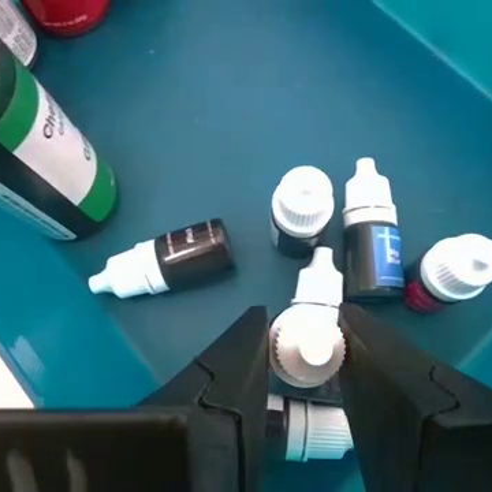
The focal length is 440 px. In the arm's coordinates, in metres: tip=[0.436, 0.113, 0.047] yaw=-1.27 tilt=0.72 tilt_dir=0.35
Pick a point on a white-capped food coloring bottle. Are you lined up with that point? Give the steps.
White-capped food coloring bottle: pixel (306, 346)
Spot straight below the gripper: (307, 327)
Error right in the image ≈ -0.001 m
Error up in the image ≈ -0.008 m
Image right, in the arm's axes = (cos(yaw), sin(yaw)) = (cos(-1.27), sin(-1.27)) = (0.296, -0.955)
Image up, in the arm's axes = (-sin(yaw), cos(yaw)) = (0.955, 0.296)
Move = error right · image right + error up · image up = -0.001 · (0.296, -0.955) + (-0.008) · (0.955, 0.296) = (-0.008, -0.001) m
New position = tip + move = (0.436, 0.113) + (-0.008, -0.001) = (0.428, 0.112) m
Length of the move = √((-0.008)² + (-0.001)²) = 0.008 m
Lined up (within 0.02 m)? 0.008 < 0.02, so yes
